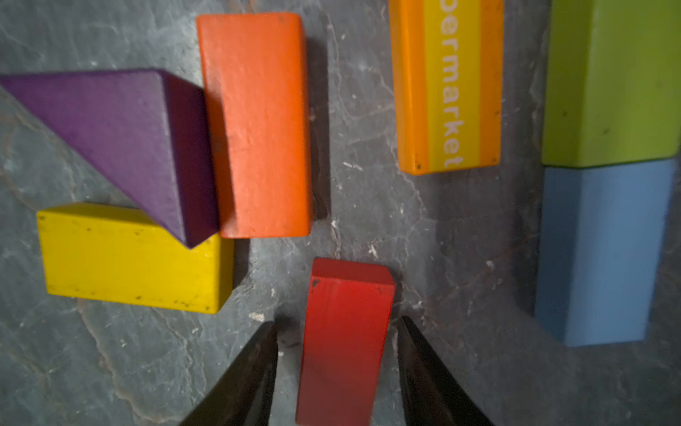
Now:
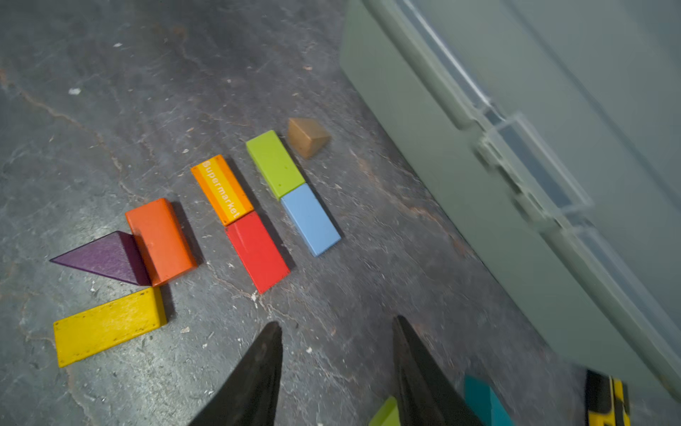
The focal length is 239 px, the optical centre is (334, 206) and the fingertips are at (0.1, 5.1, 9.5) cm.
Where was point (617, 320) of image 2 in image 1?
out of view
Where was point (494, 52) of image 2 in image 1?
out of view
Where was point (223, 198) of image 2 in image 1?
[445, 98]
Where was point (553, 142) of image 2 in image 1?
out of view
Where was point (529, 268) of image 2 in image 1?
out of view
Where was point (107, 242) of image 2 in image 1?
[136, 94]
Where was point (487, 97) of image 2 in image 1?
out of view
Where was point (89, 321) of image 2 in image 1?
[98, 243]
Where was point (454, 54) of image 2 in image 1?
out of view
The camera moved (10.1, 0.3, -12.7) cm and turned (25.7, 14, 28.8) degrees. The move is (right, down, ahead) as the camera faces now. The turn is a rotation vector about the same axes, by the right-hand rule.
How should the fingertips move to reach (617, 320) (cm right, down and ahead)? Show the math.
Same point in image 1: out of view, so can't triangulate
Depth by eye ≈ 17.4 cm
Right of the camera ≈ 20.7 cm
Down from the camera ≈ 7.8 cm
From the fingertips = (right, down, depth) - fingertips = (20.7, 7.8, 17.4) - (0.1, 5.1, 9.5) = (20.6, 2.7, 7.9) cm
Between the fingers? no
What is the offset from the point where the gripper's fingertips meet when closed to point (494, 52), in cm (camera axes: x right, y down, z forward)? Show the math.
Same point in image 1: out of view, so can't triangulate
Depth by eye ≈ 17.4 cm
Right of the camera ≈ 11.7 cm
Down from the camera ≈ -10.5 cm
From the fingertips = (right, down, depth) - fingertips = (11.7, -10.5, 17.4) - (0.1, 5.1, 9.5) = (11.6, -15.6, 7.9) cm
Between the fingers? no
